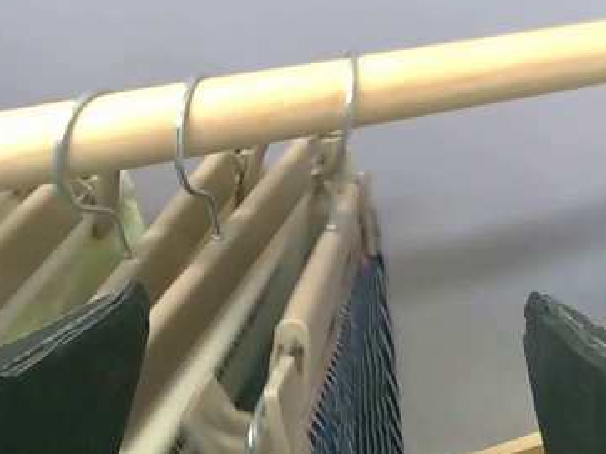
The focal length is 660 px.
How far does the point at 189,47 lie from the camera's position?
0.443 metres

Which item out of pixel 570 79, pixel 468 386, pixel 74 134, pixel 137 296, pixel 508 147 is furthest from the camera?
pixel 468 386

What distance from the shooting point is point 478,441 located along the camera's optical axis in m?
0.759

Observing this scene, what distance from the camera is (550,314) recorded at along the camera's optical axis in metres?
0.126

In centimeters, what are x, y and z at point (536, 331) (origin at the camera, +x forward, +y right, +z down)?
(13.5, 5.0, 2.2)

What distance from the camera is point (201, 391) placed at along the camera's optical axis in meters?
0.209

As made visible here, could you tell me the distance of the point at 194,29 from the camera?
17.21 inches

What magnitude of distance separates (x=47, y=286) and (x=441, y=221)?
1.102 ft

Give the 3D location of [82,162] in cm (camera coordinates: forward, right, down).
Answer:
(25.1, -8.1, -2.4)

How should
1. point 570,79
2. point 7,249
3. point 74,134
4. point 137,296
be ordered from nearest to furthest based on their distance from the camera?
point 137,296 < point 74,134 < point 570,79 < point 7,249

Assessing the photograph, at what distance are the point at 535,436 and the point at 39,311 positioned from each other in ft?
1.894

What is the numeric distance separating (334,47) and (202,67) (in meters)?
0.091

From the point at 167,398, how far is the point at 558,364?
13.5cm

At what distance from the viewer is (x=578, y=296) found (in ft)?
2.107

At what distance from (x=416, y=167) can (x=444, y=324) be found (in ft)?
0.617

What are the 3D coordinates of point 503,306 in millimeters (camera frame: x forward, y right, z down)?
(634, 199, 79)

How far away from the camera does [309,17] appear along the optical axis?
17.34 inches

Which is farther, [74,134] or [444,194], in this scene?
[444,194]

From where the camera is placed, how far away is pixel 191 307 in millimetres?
248

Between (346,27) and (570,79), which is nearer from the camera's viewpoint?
(570,79)

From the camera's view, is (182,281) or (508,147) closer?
(182,281)

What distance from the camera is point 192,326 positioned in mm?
246

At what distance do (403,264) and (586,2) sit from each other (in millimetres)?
261
